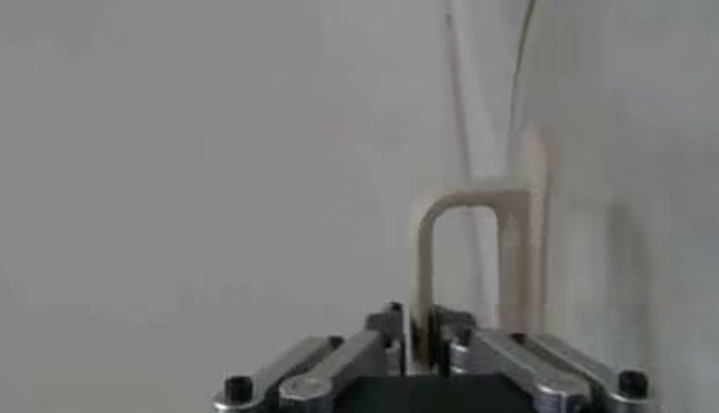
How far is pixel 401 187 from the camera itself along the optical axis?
604mm

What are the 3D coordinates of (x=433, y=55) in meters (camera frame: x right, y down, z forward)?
(0.073, -0.149, 0.577)

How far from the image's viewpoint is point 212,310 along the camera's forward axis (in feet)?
2.09

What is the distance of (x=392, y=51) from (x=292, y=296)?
0.888 ft

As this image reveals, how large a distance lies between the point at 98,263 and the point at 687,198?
0.59 meters

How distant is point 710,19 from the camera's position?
0.494ft

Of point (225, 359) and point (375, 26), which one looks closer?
point (375, 26)

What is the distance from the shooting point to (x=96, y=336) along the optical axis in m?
0.65

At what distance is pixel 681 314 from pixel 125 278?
56.2cm

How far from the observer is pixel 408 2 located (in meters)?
0.57

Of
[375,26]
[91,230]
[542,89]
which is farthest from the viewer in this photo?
[91,230]

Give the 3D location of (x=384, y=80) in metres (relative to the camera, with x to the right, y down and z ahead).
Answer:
(0.026, -0.124, 0.583)

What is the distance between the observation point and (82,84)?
0.59m

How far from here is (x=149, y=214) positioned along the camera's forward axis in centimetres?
61.7

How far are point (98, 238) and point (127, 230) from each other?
31mm

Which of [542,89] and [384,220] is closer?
[542,89]

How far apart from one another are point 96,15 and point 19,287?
29.3 centimetres

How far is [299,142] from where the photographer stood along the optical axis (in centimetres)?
59.8

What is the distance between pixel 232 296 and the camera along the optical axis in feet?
2.08

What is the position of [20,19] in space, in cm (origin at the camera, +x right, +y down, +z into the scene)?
(-32.8, -18.2, 57.9)

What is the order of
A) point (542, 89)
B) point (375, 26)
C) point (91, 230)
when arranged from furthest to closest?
1. point (91, 230)
2. point (375, 26)
3. point (542, 89)

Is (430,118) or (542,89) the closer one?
(542,89)

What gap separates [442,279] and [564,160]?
14.13 inches
